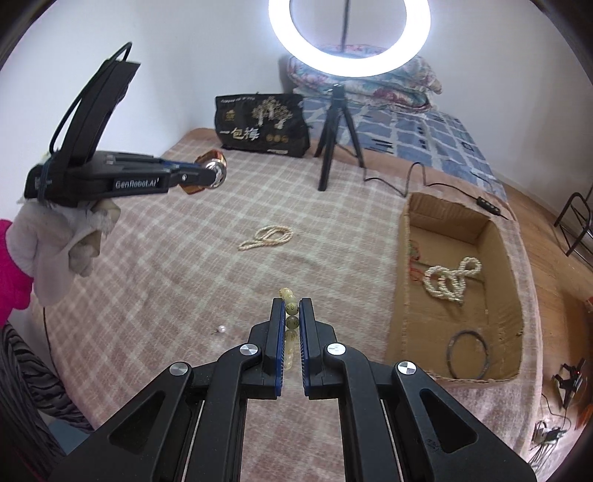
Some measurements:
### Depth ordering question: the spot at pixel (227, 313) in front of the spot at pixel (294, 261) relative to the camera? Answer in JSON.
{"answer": true}

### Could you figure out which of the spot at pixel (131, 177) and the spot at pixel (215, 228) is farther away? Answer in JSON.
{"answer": "spot at pixel (215, 228)"}

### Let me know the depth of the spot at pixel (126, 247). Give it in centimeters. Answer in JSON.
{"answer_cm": 33.2}

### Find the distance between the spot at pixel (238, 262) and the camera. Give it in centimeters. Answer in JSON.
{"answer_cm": 30.9}

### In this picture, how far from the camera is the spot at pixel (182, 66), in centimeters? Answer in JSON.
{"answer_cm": 47.4}

